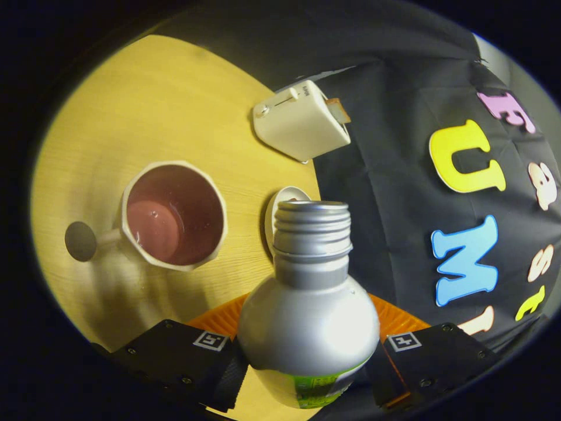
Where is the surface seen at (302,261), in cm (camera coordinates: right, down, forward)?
(0.8, 2.3, 7.1)

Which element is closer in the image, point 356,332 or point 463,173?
point 356,332

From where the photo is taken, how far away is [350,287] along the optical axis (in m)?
0.077

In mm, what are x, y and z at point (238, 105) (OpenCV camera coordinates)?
(-120, -308, 418)

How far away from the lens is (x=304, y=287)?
0.236 ft

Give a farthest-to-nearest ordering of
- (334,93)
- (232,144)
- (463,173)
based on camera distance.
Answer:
1. (334,93)
2. (463,173)
3. (232,144)

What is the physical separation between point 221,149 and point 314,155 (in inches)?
10.84

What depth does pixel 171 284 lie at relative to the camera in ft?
0.609

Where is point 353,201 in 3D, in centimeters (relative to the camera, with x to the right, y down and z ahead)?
(25.6, -3.8, 63.8)

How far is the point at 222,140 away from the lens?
0.341m

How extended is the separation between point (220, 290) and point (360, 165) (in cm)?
63.0

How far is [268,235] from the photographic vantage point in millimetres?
329

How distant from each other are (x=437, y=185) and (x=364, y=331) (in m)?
0.662

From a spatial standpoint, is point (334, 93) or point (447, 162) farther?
point (334, 93)

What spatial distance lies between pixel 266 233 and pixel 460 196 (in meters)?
0.637

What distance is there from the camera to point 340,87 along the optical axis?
700 mm

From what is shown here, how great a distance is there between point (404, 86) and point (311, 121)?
0.648m

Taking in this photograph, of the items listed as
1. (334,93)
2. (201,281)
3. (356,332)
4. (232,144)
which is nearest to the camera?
(356,332)

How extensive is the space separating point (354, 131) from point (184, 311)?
2.611 ft

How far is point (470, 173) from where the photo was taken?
40.6 cm

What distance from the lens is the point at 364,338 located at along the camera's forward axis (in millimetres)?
59

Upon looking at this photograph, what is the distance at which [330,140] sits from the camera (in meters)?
0.441

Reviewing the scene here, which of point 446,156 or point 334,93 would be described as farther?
point 334,93
